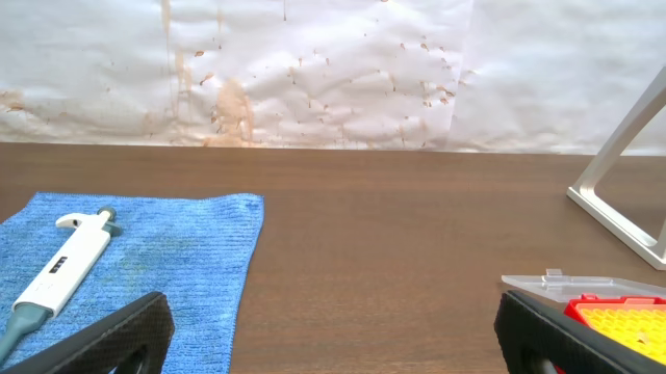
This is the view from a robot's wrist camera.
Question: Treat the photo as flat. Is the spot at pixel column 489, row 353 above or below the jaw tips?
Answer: below

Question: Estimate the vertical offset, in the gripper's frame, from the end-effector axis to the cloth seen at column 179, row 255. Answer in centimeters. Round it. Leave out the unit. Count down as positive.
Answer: 15

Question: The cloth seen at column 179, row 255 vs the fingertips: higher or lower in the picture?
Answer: higher

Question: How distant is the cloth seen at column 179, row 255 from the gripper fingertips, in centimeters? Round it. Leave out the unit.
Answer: 30

